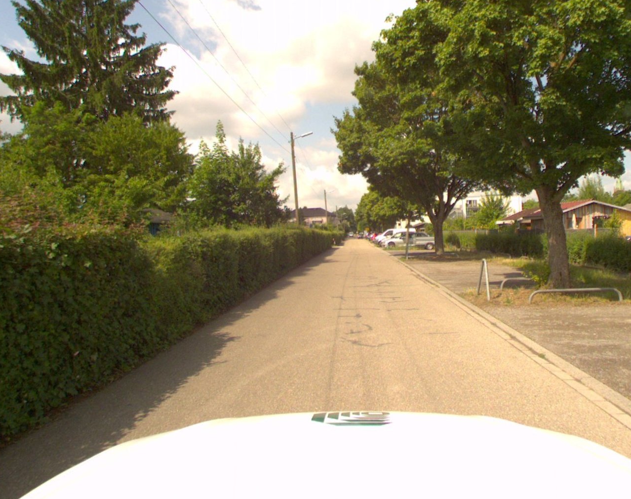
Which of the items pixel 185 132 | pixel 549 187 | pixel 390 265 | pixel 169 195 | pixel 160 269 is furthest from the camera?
pixel 185 132

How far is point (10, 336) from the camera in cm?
388

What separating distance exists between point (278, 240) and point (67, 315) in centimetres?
1272

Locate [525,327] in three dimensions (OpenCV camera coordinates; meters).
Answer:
(3.31, 1.20, 7.35)

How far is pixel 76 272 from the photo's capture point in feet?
15.9

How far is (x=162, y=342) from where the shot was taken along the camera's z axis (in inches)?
268

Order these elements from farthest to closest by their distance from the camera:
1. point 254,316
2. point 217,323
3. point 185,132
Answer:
point 185,132 > point 254,316 > point 217,323

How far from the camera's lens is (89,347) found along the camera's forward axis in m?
5.02

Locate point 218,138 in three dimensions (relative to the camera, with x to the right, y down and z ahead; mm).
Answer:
(-4547, -5288, 23072)

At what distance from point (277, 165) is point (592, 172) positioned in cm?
1573

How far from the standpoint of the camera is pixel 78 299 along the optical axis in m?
4.77

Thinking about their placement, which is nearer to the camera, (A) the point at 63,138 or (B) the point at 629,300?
(B) the point at 629,300

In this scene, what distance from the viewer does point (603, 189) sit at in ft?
190

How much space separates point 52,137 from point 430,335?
23.1 meters

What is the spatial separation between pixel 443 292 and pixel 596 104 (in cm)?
525

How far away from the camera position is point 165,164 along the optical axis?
22887 millimetres

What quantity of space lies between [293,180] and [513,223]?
589 inches

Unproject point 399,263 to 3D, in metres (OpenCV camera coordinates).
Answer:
(3.97, 0.64, 22.12)

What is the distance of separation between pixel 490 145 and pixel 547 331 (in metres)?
3.87

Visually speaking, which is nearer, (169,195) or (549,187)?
(549,187)

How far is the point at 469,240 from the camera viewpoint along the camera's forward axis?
36957mm

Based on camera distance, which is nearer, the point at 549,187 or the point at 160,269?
the point at 160,269

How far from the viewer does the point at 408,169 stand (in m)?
24.8
